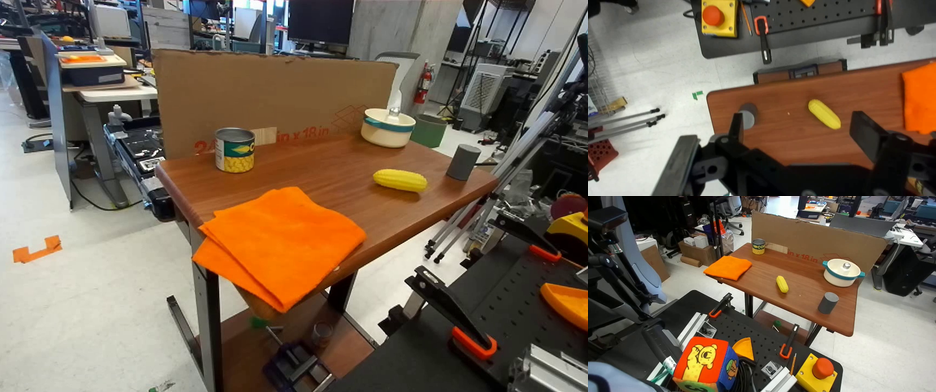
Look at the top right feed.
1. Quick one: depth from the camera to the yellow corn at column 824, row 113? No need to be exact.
43 cm
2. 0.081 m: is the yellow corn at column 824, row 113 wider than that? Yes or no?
No
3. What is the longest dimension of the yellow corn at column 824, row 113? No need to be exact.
9 cm
